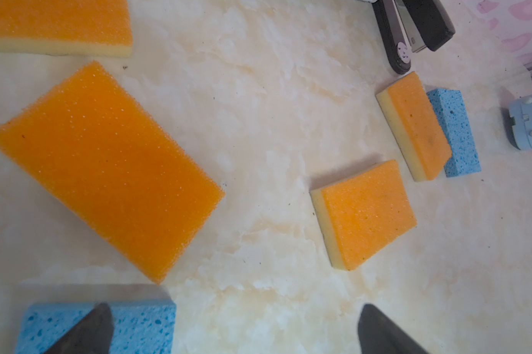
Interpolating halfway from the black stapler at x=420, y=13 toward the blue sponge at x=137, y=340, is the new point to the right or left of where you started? left
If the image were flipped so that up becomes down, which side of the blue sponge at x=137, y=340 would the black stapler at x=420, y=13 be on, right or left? right
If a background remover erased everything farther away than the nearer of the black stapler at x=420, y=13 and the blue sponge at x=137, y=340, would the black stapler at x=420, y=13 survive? no
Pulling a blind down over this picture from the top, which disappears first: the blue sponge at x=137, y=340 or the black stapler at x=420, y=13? the black stapler
